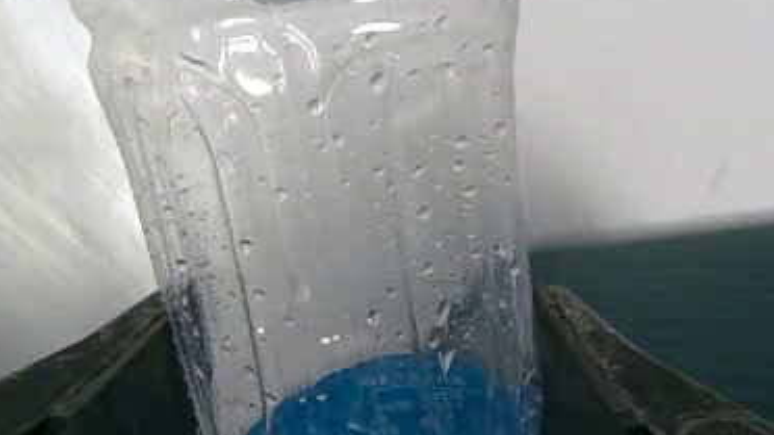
L/R offset to the blue-labelled bottle: Right 0.4 cm.
